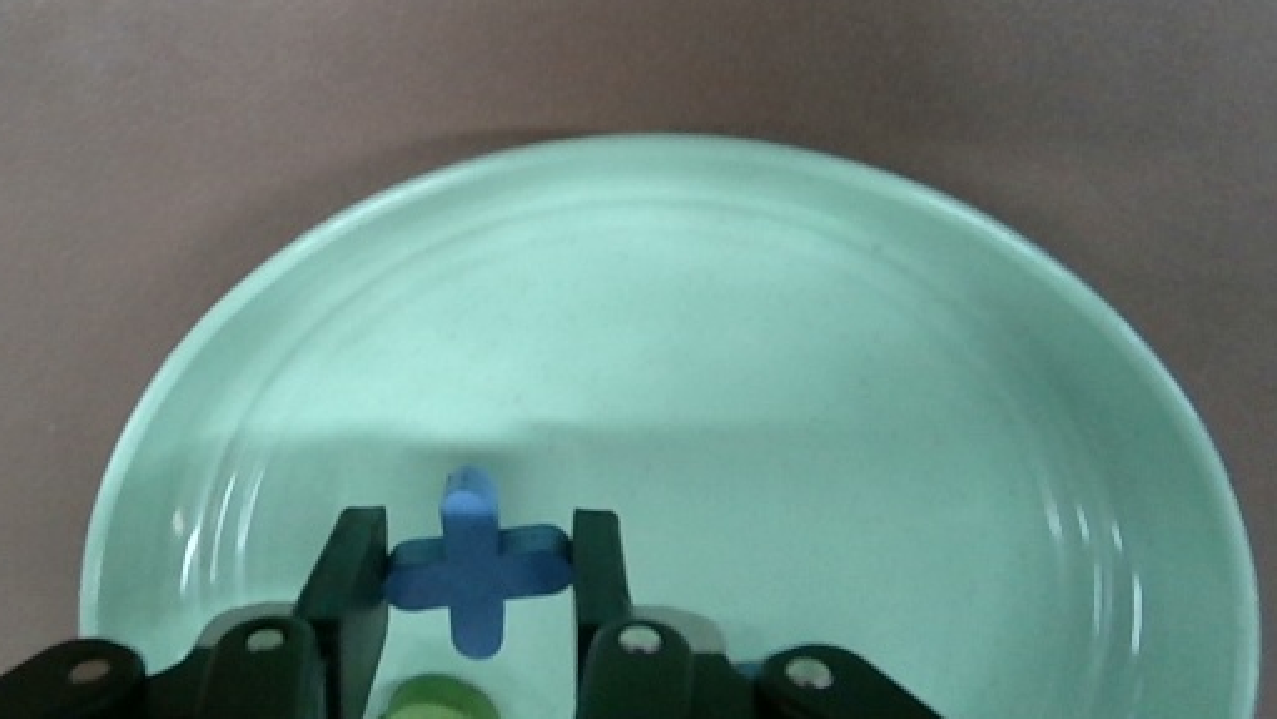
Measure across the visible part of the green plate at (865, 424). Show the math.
Actual span ≈ 17.0 cm
Edge pixels: (171, 358), (1243, 535)
Span in the image = √((1243 − 171)² + (535 − 358)²) = 1087 px
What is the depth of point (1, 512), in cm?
19.6
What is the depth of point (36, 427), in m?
0.190
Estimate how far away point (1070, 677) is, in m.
0.180
